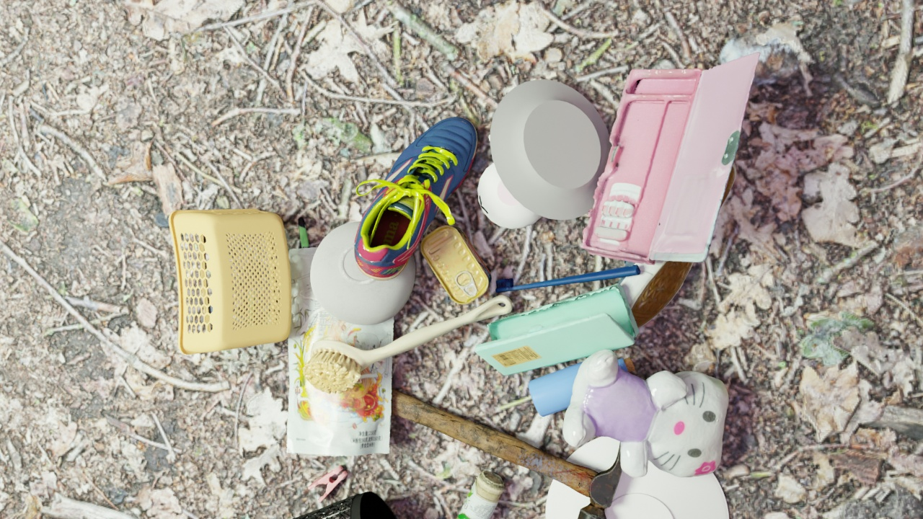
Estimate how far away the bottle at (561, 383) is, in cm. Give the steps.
Edge pixels: (531, 400), (633, 362)
Physical size across the view ≈ 13.5 cm
Size in pixels = √((633 - 531)² + (400 - 362)²) = 109 px
Focal length ≈ 660 px
Depth = focal length · physical size / size in pixels = 660 · 13.5 / 109 = 81.7 cm
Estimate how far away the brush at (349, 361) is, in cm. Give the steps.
Edge pixels: (305, 364), (511, 311)
Physical size across the view ≈ 26.3 cm
Size in pixels = √((511 - 305)² + (364 - 311)²) = 213 px
Depth = focal length · physical size / size in pixels = 660 · 26.3 / 213 = 81.5 cm
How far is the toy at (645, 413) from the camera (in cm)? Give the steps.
Edge pixels: (568, 405), (722, 443)
Physical size across the view ≈ 18.8 cm
Size in pixels = √((722 - 568)² + (443 - 405)²) = 159 px
Depth = focal length · physical size / size in pixels = 660 · 18.8 / 159 = 78.0 cm
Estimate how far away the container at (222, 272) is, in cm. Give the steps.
Edge pixels: (228, 209), (227, 349)
Physical size across the view ≈ 18.3 cm
Size in pixels = √((228 - 227)² + (349 - 209)²) = 140 px
Depth = focal length · physical size / size in pixels = 660 · 18.3 / 140 = 86.3 cm
